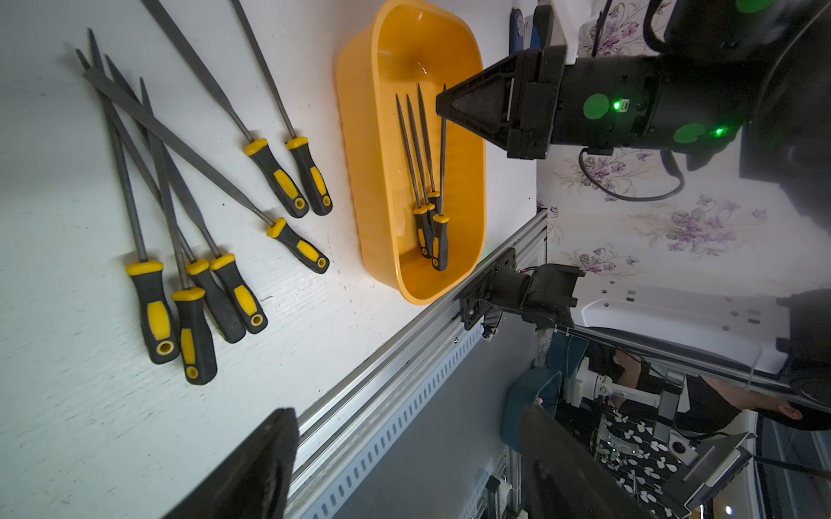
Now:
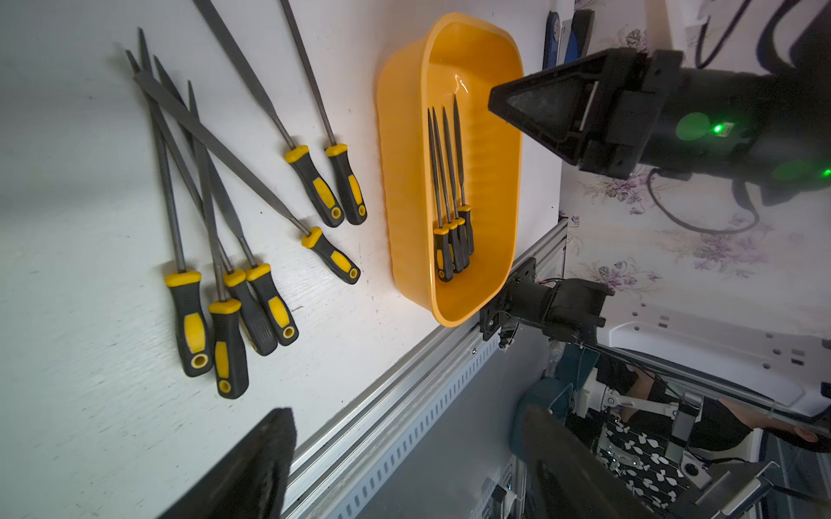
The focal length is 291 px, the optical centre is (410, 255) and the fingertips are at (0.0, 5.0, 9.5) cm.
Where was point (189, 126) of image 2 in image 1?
[144, 121]
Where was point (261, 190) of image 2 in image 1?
[221, 182]
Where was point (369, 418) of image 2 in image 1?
[349, 407]
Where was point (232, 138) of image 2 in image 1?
[188, 132]
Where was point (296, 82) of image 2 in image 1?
[252, 79]
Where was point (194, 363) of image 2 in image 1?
[159, 349]
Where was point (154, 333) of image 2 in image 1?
[118, 323]
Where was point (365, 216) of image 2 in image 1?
[331, 206]
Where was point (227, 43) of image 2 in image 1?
[179, 42]
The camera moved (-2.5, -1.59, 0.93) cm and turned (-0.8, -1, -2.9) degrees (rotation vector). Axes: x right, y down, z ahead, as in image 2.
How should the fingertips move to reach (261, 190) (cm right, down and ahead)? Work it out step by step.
Same point in image 1: (221, 182)
Lens distortion: small
Corrected for the turn = (221, 182) rotated by (0.8, 1, 2.9) degrees = (231, 169)
Shift in x = 231 − 261 = -30 px
Pixels from centre = 231 − 410 = -179 px
Depth = (focal length × move right − pixels from centre × move ahead) / shift = (291 × (-2.5) − (-179) × 0.93) / (-30) = (-727.5 − (-166.47)) / (-30) = -561.03 / (-30) = 18.7 cm
Right of the camera ≈ -9.6 cm
Down from the camera ≈ -3.9 cm
From the fingertips = (right, down, depth) − fingertips = (-9.6, -3.9, 18.7) − (0.0, 5.0, 9.5) = (-9.6, -8.9, 9.2) cm
Between the fingers? no
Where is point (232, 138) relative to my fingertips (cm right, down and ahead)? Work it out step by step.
Same point in image 1: (188, 132)
Lens distortion: small
Corrected for the turn = (188, 132) rotated by (0.8, 1, 2.9) degrees = (201, 118)
Shift in x = 201 − 232 = -31 px
Pixels from centre = 201 − 410 = -209 px
Depth = (focal length × move right − pixels from centre × move ahead) / shift = (291 × (-2.5) − (-209) × 0.93) / (-31) = (-727.5 − (-194.37)) / (-31) = -533.13 / (-31) = 17.2 cm
Right of the camera ≈ -10.6 cm
Down from the camera ≈ -6.5 cm
From the fingertips = (right, down, depth) − fingertips = (-10.6, -6.5, 17.2) − (0.0, 5.0, 9.5) = (-10.6, -11.5, 7.7) cm
Between the fingers? no
